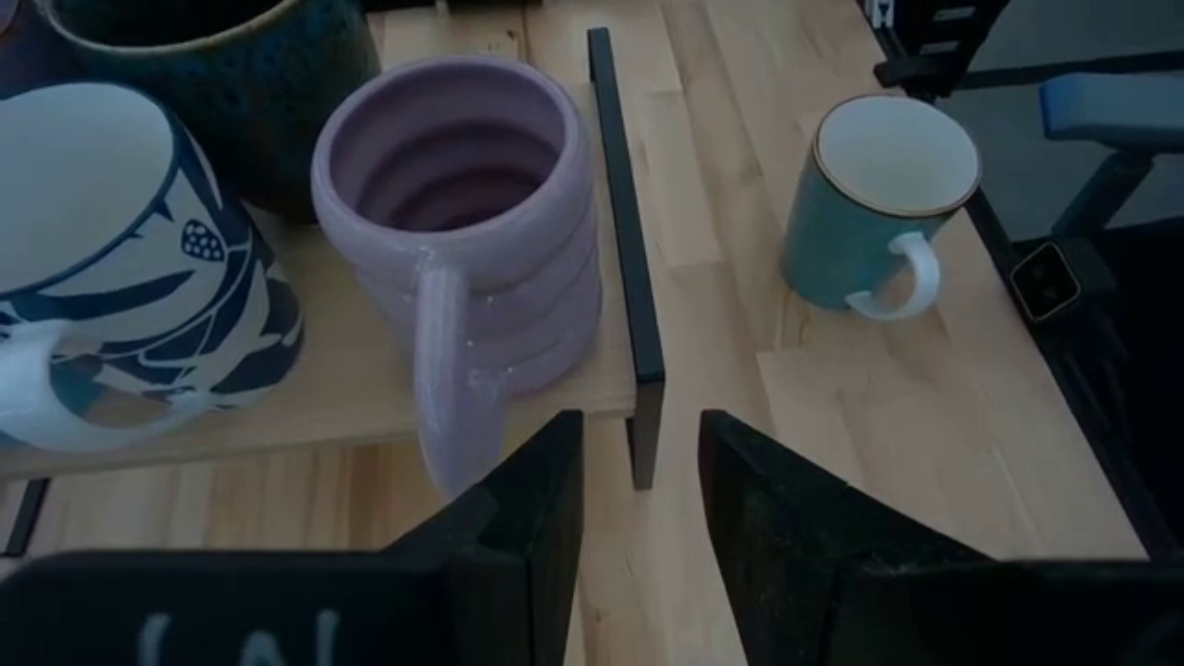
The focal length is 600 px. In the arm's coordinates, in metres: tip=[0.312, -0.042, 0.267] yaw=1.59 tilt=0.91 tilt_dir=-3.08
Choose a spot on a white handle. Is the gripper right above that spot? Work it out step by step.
White handle: pixel (911, 243)
Going straight down, the gripper lands at: (637, 629)
Error right in the picture ≈ 0.161 m
Error up in the picture ≈ 0.187 m
Picture right, in the arm's axes = (cos(yaw), sin(yaw)) = (cos(1.59), sin(1.59)) = (-0.019, 1.000)
Picture up, in the arm's axes = (-sin(yaw), cos(yaw)) = (-1.000, -0.019)
Move = error right × picture right + error up × picture up = 0.161 × (-0.019, 1.000) + 0.187 × (-1.000, -0.019) = (-0.190, 0.157) m
Goal = tip + move = (0.312, -0.042) + (-0.190, 0.157) = (0.122, 0.115) m
Length of the move = √((-0.190)² + 0.157²) = 0.246 m
Lined up (within 0.02 m)? 0.246 ≥ 0.02, so no
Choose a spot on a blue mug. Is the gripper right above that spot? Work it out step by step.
Blue mug: pixel (894, 167)
Going straight down, the gripper lands at: (637, 629)
Error right in the picture ≈ 0.155 m
Error up in the picture ≈ 0.228 m
Picture right, in the arm's axes = (cos(yaw), sin(yaw)) = (cos(1.59), sin(1.59)) = (-0.019, 1.000)
Picture up, in the arm's axes = (-sin(yaw), cos(yaw)) = (-1.000, -0.019)
Move = error right × picture right + error up × picture up = 0.155 × (-0.019, 1.000) + 0.228 × (-1.000, -0.019) = (-0.231, 0.151) m
Goal = tip + move = (0.312, -0.042) + (-0.231, 0.151) = (0.081, 0.109) m
Length of the move = √((-0.231)² + 0.151²) = 0.276 m
Lined up (within 0.02 m)? 0.276 ≥ 0.02, so no
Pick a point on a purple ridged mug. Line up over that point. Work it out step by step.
Purple ridged mug: pixel (454, 200)
Going straight down, the gripper lands at: (637, 629)
Error right in the picture ≈ -0.071 m
Error up in the picture ≈ 0.129 m
Picture right, in the arm's axes = (cos(yaw), sin(yaw)) = (cos(1.59), sin(1.59)) = (-0.019, 1.000)
Picture up, in the arm's axes = (-sin(yaw), cos(yaw)) = (-1.000, -0.019)
Move = error right × picture right + error up × picture up = -0.071 × (-0.019, 1.000) + 0.129 × (-1.000, -0.019) = (-0.128, -0.073) m
Goal = tip + move = (0.312, -0.042) + (-0.128, -0.073) = (0.184, -0.115) m
Length of the move = √((-0.128)² + (-0.073)²) = 0.147 m
Lined up before moving (within 0.02 m)? 0.147 ≥ 0.02, so no
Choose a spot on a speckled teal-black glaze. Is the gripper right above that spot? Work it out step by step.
Speckled teal-black glaze: pixel (252, 65)
Going straight down, the gripper lands at: (637, 629)
Error right in the picture ≈ -0.132 m
Error up in the picture ≈ 0.150 m
Picture right, in the arm's axes = (cos(yaw), sin(yaw)) = (cos(1.59), sin(1.59)) = (-0.019, 1.000)
Picture up, in the arm's axes = (-sin(yaw), cos(yaw)) = (-1.000, -0.019)
Move = error right × picture right + error up × picture up = -0.132 × (-0.019, 1.000) + 0.150 × (-1.000, -0.019) = (-0.147, -0.135) m
Goal = tip + move = (0.312, -0.042) + (-0.147, -0.135) = (0.165, -0.177) m
Length of the move = √((-0.147)² + (-0.135)²) = 0.200 m
Lined up (within 0.02 m)? 0.200 ≥ 0.02, so no
